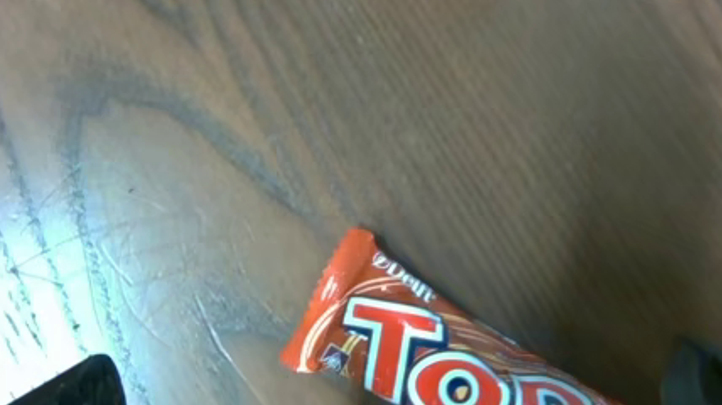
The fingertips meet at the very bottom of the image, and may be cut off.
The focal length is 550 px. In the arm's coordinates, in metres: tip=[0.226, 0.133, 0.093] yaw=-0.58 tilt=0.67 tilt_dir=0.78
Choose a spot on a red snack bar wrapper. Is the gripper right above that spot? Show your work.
Red snack bar wrapper: pixel (382, 333)
Going straight down, the gripper lands at: (335, 357)
Offset right in the image ≈ 0.014 m
Offset up in the image ≈ 0.007 m
Image right, in the arm's axes = (cos(yaw), sin(yaw)) = (cos(-0.58), sin(-0.58)) = (0.836, -0.548)
Image up, in the arm's axes = (-sin(yaw), cos(yaw)) = (0.548, 0.836)
Move = offset right × image right + offset up × image up = 0.014 × (0.836, -0.548) + 0.007 × (0.548, 0.836) = (0.016, -0.002) m
Target = tip + move = (0.226, 0.133) + (0.016, -0.002) = (0.242, 0.131) m
Length of the move = √(0.016² + (-0.002)²) = 0.016 m
Lined up (within 0.02 m)? 0.016 < 0.02, so yes
